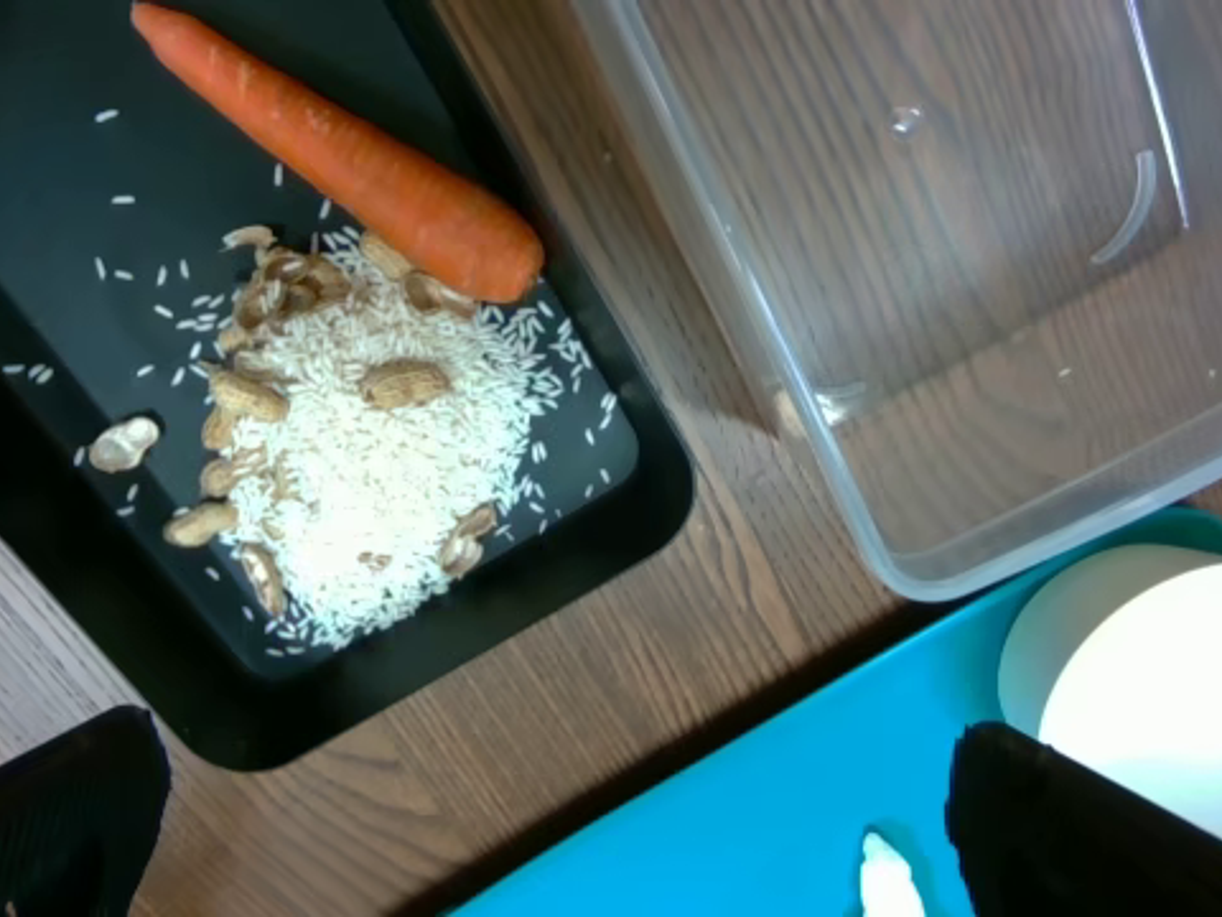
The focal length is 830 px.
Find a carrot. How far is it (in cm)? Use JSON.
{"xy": [464, 238], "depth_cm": 23.8}
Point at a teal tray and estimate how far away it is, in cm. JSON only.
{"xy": [737, 841], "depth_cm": 34.5}
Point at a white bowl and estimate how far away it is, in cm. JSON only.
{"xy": [1182, 663], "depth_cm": 28.5}
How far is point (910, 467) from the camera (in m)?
0.305
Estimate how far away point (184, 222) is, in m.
0.254
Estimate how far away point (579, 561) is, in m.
0.285
